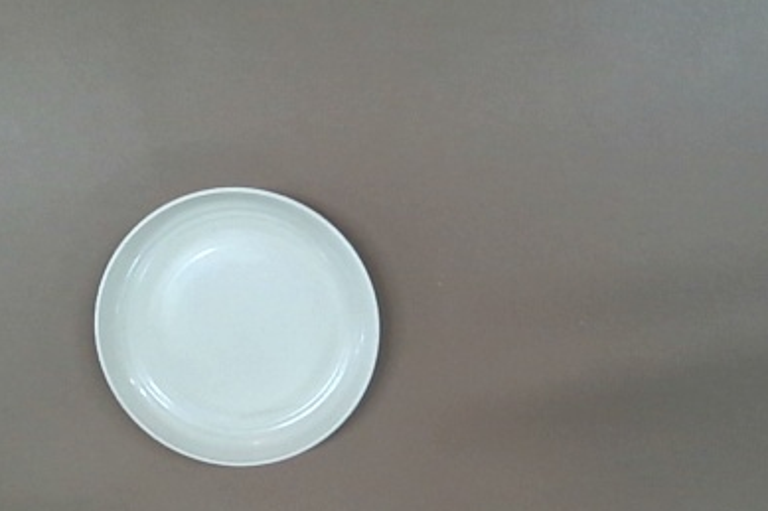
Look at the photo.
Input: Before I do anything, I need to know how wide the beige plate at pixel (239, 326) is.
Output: 201 mm
